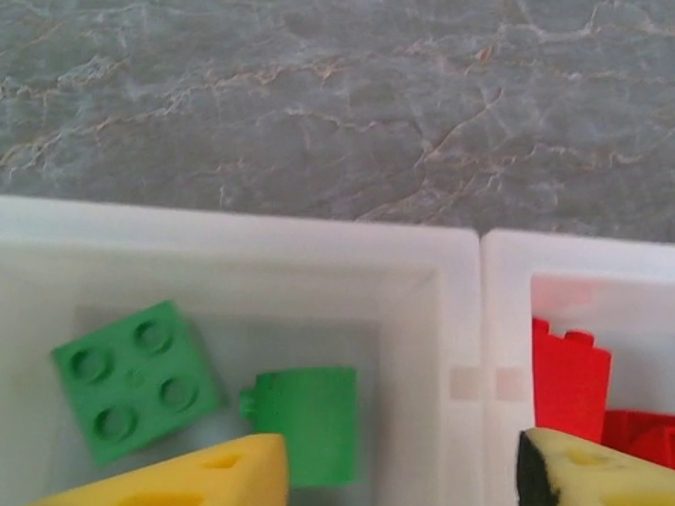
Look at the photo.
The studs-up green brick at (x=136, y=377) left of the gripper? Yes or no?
Yes.
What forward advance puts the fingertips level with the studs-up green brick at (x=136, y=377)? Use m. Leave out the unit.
0.042
